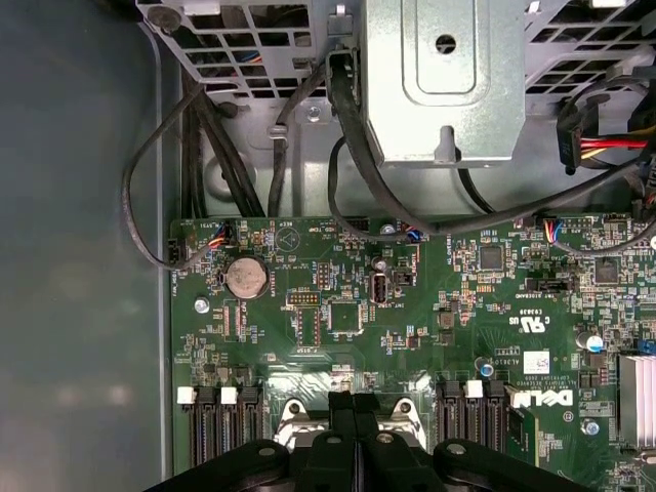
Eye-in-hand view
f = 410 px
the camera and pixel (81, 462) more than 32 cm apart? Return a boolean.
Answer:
false
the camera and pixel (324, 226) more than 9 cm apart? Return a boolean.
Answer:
true
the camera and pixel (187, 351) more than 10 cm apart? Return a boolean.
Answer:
true
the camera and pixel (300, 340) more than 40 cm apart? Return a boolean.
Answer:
false
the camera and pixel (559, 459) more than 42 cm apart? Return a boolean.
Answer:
false
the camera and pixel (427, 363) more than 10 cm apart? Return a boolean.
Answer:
true
